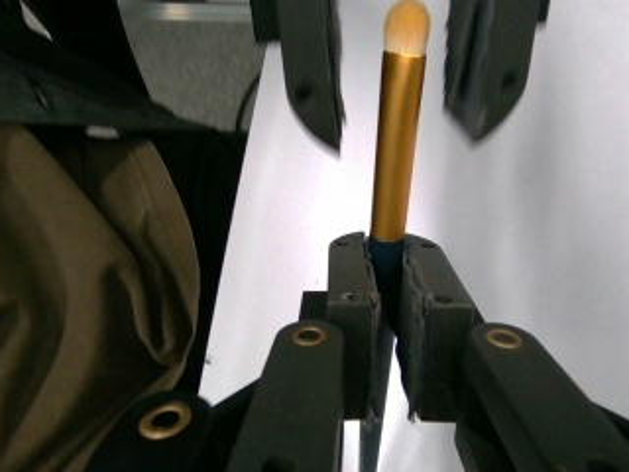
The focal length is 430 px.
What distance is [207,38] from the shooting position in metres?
1.09

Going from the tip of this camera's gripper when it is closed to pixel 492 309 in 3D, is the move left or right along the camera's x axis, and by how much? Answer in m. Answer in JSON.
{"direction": "right", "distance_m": 0.061}

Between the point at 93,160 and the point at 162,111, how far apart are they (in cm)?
10.3

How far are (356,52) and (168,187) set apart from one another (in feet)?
0.54

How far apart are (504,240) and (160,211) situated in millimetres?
230

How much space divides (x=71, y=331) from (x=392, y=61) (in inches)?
10.64

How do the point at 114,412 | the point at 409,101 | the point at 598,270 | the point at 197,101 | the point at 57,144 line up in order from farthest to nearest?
the point at 197,101
the point at 57,144
the point at 114,412
the point at 598,270
the point at 409,101

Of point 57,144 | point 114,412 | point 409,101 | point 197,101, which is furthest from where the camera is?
point 197,101

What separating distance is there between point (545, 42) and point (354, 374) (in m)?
0.23

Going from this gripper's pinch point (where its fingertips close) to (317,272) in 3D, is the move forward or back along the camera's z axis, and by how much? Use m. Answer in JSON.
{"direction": "forward", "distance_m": 0.082}

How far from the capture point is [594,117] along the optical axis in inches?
8.05

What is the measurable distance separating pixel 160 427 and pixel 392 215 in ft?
0.18

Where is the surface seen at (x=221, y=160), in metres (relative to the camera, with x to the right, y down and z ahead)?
(-0.071, -0.058, 0.332)

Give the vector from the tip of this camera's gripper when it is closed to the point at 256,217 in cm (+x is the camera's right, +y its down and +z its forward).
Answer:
(-4.3, -1.6, 9.6)

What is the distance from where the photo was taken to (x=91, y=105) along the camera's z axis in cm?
32.8

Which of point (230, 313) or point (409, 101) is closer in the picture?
point (409, 101)

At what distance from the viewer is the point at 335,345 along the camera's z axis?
0.07 metres

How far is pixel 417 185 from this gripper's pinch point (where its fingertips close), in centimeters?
10.2

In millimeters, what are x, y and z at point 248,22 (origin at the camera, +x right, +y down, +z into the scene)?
(-165, -540, 1088)

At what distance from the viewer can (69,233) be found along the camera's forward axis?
11.09 inches

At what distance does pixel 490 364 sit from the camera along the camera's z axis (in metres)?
0.06

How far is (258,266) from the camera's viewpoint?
198 mm

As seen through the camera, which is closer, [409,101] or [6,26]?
[409,101]

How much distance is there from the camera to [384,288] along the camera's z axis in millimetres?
94

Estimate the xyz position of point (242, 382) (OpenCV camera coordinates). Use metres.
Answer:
(-0.030, 0.061, 0.180)

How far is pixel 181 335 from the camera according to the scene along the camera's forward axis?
300 millimetres

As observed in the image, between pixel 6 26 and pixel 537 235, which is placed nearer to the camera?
pixel 537 235
